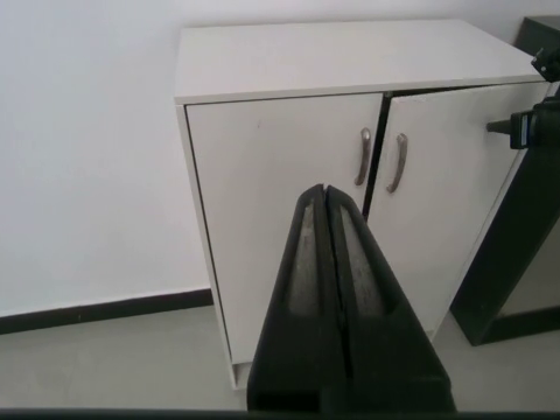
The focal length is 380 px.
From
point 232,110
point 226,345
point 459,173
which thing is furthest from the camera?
point 226,345

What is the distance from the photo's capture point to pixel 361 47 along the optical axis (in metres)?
0.570

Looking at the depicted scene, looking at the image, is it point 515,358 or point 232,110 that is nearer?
point 232,110

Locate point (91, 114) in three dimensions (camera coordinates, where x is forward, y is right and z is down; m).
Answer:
(0.716, -0.345, -0.175)

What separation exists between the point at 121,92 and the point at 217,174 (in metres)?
0.339

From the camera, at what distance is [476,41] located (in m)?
0.610

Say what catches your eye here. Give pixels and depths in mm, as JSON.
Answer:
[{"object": "cabinet", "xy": [354, 58], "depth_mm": 528}]

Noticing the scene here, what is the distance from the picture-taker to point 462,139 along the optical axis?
546mm

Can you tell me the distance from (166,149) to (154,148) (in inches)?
0.88

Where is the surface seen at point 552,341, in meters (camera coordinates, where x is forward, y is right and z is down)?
(1.057, 0.784, 0.378)

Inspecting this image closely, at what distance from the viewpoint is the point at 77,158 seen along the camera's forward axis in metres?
0.765

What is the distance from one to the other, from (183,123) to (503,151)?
1.562 feet

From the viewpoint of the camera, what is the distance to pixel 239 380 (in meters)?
0.938

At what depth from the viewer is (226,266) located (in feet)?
2.001

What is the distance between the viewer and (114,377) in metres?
0.975

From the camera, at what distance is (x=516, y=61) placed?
53.9cm

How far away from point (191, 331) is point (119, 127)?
1.934 ft

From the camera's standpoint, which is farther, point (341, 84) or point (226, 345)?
point (226, 345)
